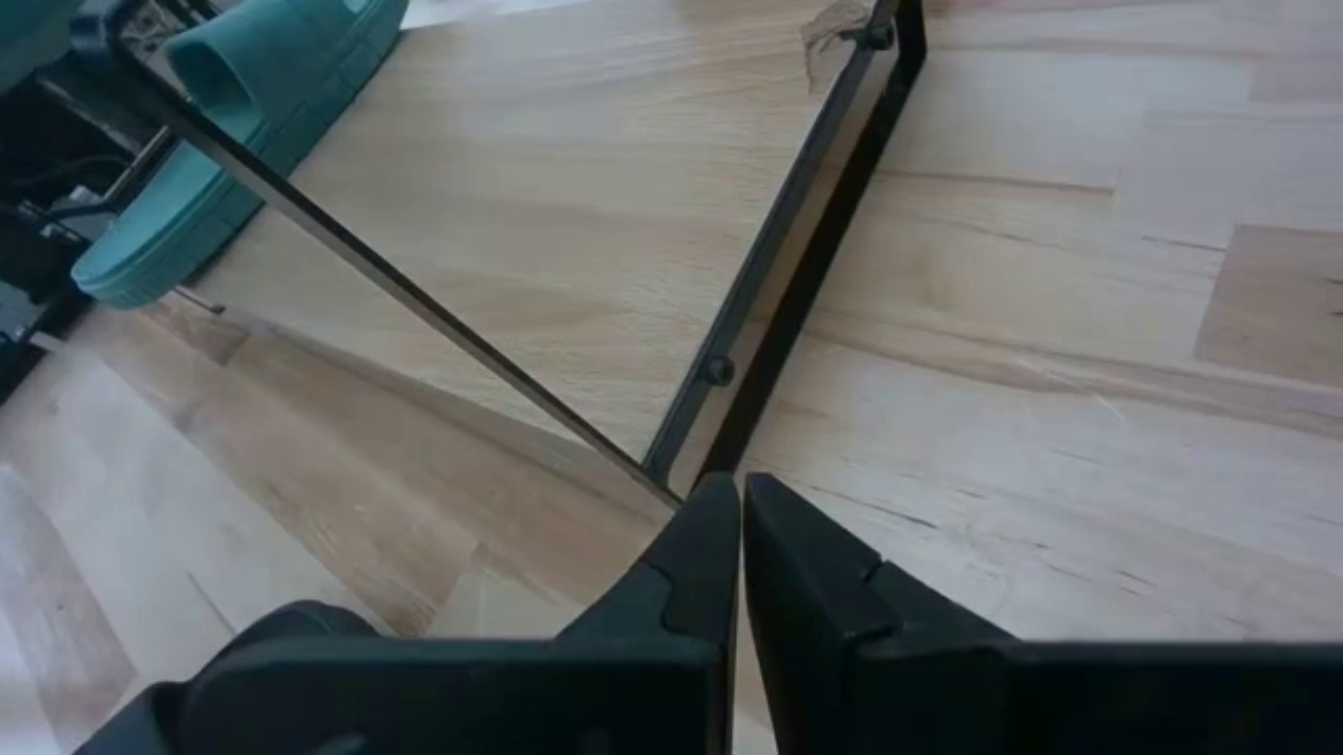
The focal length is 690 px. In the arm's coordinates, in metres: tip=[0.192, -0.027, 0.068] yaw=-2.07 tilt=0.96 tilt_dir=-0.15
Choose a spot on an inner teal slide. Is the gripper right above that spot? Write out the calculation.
Inner teal slide: pixel (273, 63)
Spot straight below the gripper: (861, 606)
Error right in the picture: about -0.259 m
Error up in the picture: about 0.288 m
Picture right, in the arm's axes = (cos(yaw), sin(yaw)) = (cos(-2.07), sin(-2.07)) = (-0.479, -0.878)
Picture up, in the arm's axes = (-sin(yaw), cos(yaw)) = (0.878, -0.479)
Move = error right * picture right + error up * picture up = -0.259 * (-0.479, -0.878) + 0.288 * (0.878, -0.479) = (0.377, 0.089) m
Target = tip + move = (0.192, -0.027) + (0.377, 0.089) = (0.569, 0.062) m
Distance to move = sqrt(0.377^2 + 0.089^2) = 0.387 m
Lined up (within 0.02 m)? 0.387 >= 0.02, so no
